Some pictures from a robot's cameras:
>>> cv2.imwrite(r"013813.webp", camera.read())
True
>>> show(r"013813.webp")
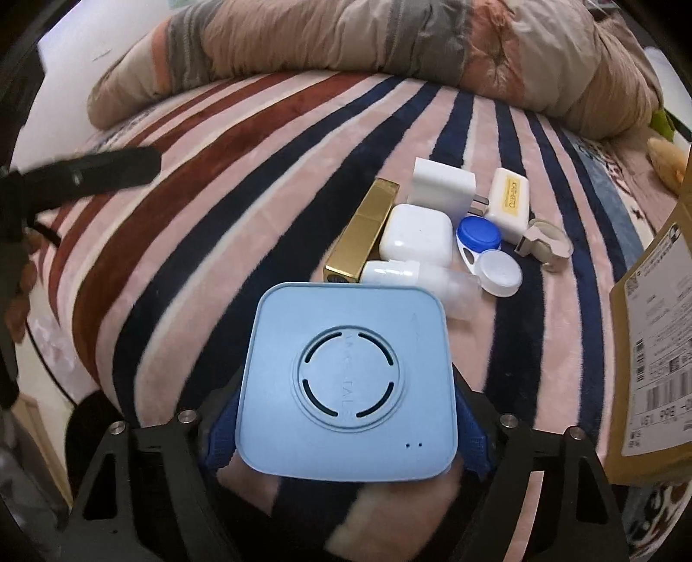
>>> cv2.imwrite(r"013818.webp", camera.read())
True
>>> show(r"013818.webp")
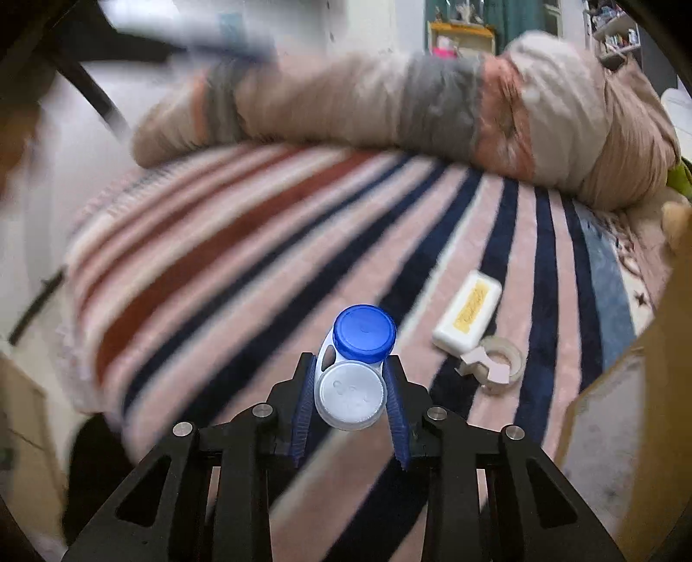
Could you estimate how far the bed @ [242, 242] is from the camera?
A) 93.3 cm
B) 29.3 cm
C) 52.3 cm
B
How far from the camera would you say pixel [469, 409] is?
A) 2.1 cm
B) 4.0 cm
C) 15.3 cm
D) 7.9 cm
C
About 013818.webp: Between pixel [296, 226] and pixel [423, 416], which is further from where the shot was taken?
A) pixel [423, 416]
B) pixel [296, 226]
B
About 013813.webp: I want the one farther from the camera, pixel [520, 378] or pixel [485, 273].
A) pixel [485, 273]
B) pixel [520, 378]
A
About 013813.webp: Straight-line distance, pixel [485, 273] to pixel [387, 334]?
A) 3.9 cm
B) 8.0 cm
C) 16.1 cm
B
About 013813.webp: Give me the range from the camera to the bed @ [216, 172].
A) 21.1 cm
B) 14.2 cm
A
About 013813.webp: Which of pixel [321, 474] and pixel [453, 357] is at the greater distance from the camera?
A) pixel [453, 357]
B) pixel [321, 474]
A
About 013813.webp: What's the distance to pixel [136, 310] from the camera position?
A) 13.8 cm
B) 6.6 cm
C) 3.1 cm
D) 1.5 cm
A
